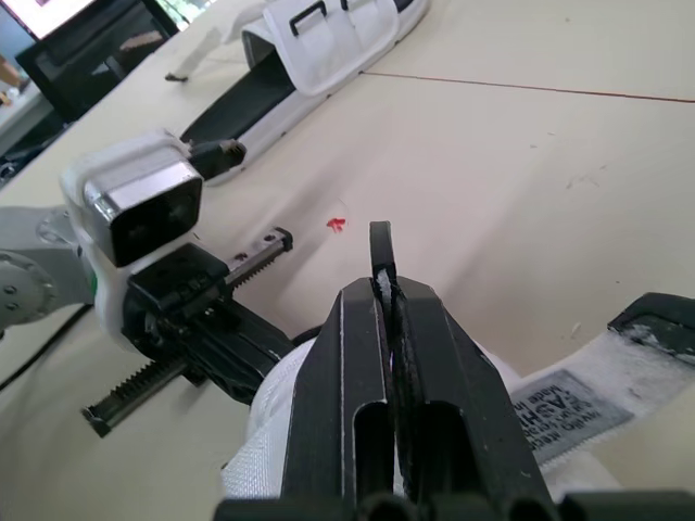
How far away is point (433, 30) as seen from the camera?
1.151 ft

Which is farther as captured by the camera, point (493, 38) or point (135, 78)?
point (135, 78)

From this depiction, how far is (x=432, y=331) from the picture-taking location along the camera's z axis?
0.074 meters

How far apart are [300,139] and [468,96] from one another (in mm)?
134

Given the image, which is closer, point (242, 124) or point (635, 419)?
point (635, 419)

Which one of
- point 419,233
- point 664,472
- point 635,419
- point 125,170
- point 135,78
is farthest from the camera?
point 135,78

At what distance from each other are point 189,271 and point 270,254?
1.85 inches

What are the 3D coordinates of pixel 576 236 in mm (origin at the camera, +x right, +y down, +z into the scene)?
(102, -13, 188)

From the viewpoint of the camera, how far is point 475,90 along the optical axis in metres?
0.281

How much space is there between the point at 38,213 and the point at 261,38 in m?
0.246

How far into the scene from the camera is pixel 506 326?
0.585ft

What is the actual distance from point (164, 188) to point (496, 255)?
0.490ft

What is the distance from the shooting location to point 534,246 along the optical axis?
19.5cm

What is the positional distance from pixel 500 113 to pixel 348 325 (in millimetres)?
229

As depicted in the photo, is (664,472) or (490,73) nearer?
(664,472)

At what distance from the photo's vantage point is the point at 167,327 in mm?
189

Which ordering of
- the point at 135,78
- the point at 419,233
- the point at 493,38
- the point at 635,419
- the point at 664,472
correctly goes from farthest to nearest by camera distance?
the point at 135,78 > the point at 493,38 > the point at 419,233 > the point at 664,472 > the point at 635,419

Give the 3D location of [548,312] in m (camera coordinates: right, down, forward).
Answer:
(0.083, 0.019, 0.174)

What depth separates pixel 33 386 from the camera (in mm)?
313

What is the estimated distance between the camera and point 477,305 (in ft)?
0.624

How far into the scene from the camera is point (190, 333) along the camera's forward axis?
19.2cm

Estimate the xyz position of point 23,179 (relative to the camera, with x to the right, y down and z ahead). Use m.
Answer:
(-0.465, -0.124, 0.602)

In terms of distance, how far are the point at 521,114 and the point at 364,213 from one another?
0.360 ft
